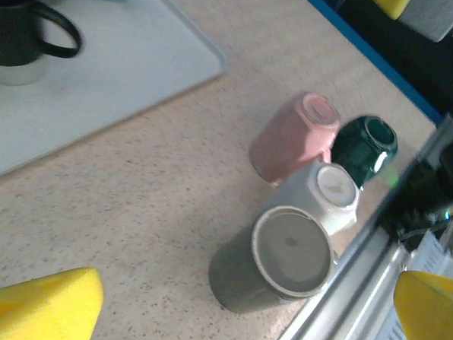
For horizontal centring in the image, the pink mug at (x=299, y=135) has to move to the left.
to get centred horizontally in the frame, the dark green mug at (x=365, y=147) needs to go left.
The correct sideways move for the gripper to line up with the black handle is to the left.
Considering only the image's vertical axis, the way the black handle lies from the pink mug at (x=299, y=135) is up.
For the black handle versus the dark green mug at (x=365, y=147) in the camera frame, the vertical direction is up.
